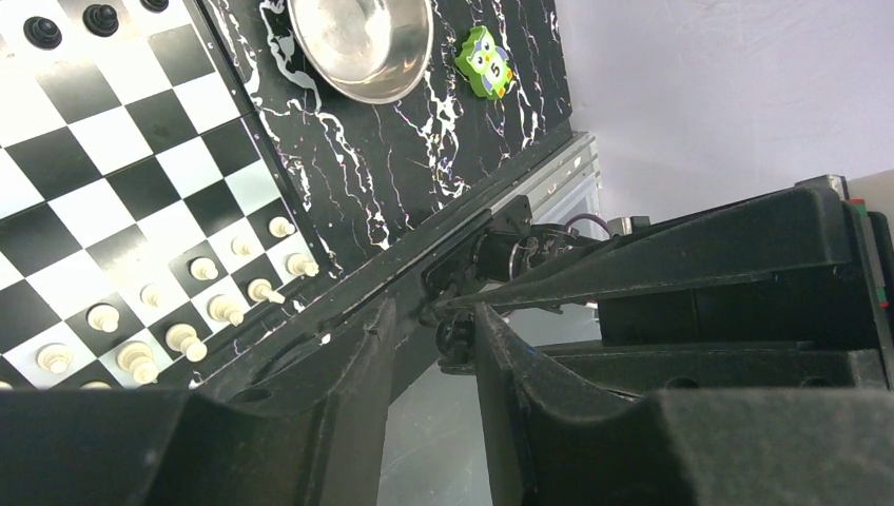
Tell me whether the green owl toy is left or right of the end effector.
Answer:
right
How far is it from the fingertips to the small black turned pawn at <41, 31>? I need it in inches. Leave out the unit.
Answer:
10.7
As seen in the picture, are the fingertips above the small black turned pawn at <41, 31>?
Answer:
no
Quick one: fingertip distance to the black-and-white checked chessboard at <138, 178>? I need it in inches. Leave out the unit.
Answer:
9.6
